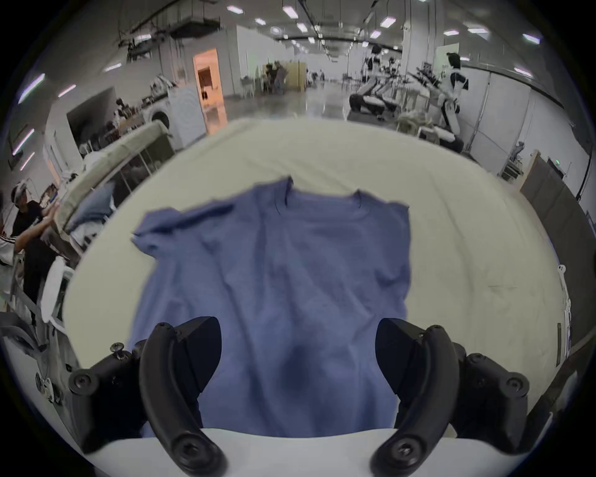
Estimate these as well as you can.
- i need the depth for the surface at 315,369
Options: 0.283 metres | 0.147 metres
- 0.147 metres
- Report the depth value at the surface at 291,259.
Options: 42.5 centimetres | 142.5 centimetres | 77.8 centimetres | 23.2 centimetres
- 23.2 centimetres
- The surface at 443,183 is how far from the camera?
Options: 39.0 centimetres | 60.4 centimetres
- 39.0 centimetres
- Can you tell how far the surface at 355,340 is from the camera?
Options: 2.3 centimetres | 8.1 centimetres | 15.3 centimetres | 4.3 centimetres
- 15.3 centimetres
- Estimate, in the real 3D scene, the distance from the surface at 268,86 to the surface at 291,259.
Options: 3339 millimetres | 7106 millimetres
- 7106 millimetres
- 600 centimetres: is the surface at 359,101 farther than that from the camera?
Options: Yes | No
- No
